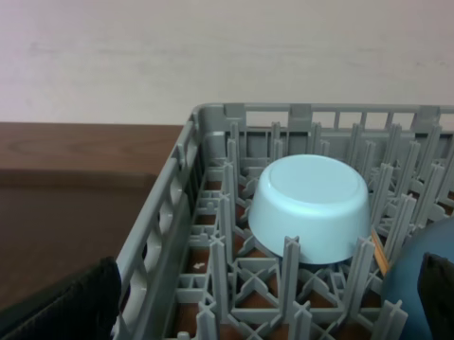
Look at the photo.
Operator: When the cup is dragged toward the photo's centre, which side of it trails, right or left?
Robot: right
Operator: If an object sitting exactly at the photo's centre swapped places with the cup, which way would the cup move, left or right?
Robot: left
